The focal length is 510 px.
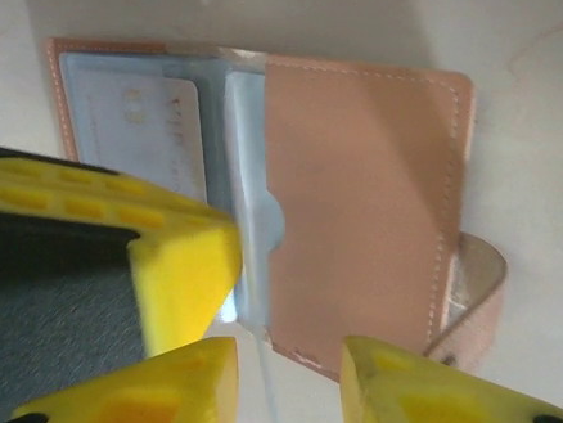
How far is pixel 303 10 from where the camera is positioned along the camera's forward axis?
13.4 centimetres

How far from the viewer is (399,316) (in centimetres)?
14.5

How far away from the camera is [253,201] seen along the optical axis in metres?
0.160

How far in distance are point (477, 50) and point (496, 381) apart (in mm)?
95

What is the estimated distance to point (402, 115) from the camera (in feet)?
0.409

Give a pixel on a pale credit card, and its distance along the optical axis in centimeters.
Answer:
[138,124], 16.5 centimeters

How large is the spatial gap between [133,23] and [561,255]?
0.483ft

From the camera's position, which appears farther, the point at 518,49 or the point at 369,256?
the point at 369,256

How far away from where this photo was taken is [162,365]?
79 millimetres

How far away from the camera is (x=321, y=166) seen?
0.467 ft

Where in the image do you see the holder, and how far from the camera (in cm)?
(363, 207), 14.0 cm

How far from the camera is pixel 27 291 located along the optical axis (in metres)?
0.090

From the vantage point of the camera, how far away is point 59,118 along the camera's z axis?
20.9 cm

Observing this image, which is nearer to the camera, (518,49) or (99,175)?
(518,49)

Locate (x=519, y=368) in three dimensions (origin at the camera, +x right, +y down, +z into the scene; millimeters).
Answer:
(67, 44, 144)

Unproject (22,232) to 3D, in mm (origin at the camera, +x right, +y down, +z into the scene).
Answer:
(-45, 3, 87)

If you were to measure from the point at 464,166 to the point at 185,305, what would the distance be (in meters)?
0.075

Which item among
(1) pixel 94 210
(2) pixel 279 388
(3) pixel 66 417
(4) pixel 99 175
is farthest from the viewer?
(2) pixel 279 388

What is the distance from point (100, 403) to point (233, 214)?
100mm
